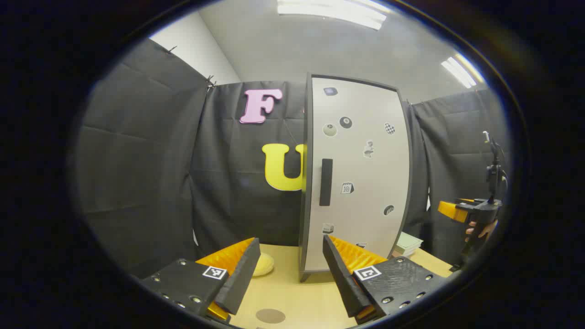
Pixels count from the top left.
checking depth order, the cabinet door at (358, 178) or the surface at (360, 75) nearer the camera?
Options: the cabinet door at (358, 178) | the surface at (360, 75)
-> the cabinet door at (358, 178)
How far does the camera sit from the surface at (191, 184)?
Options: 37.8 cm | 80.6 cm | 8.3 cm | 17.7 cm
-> 80.6 cm
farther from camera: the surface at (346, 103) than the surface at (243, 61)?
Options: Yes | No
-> No
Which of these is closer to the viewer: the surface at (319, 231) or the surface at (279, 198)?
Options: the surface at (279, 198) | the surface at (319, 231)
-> the surface at (319, 231)
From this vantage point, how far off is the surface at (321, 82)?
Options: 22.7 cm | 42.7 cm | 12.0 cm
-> 42.7 cm
